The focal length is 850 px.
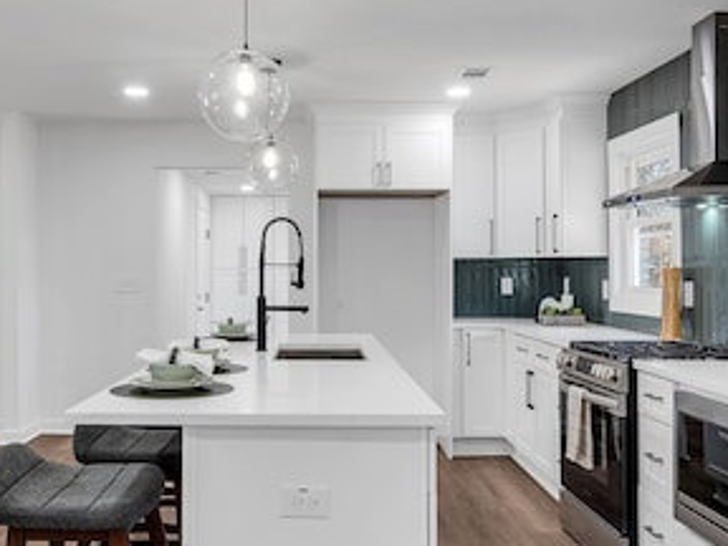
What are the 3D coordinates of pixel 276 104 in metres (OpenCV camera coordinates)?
(-0.30, -0.56, 2.83)

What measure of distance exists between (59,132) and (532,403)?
3.95 m

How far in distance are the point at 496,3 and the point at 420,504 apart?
2.39 meters

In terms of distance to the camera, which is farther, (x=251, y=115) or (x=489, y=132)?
(x=489, y=132)

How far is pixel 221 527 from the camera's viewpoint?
215cm

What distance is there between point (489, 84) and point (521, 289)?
1.73m

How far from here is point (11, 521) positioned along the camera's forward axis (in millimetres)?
2136

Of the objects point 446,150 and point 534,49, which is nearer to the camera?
point 534,49

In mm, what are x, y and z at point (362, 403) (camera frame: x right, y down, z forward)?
(-8, 349, 2288)

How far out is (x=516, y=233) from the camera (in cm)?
599

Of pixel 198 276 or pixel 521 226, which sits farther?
pixel 198 276

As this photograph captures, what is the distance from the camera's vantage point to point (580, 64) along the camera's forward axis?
4822 mm

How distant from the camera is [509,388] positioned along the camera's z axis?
572 centimetres

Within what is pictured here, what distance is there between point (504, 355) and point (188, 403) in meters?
3.81

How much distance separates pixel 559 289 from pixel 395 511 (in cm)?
437

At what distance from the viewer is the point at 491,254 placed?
19.8 feet

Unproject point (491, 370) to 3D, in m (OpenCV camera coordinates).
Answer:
(0.85, 0.66, 5.84)

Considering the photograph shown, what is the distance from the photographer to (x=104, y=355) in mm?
6337

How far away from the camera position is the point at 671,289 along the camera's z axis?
459 centimetres

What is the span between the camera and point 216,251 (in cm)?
977

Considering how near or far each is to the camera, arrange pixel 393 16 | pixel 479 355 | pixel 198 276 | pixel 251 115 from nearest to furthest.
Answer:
pixel 251 115 < pixel 393 16 < pixel 479 355 < pixel 198 276

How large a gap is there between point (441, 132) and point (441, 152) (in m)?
0.14

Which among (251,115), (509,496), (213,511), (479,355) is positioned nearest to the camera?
(213,511)
